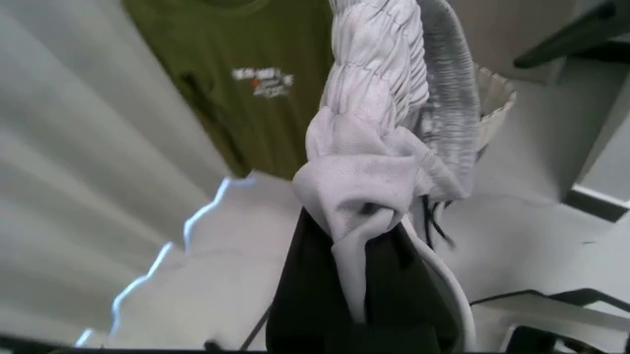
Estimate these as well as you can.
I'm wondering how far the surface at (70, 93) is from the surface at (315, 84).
774 mm
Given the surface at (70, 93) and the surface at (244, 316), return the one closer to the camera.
the surface at (70, 93)
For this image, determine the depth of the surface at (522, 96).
1387 mm
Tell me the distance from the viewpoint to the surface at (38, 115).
877 mm
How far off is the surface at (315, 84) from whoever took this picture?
597 mm
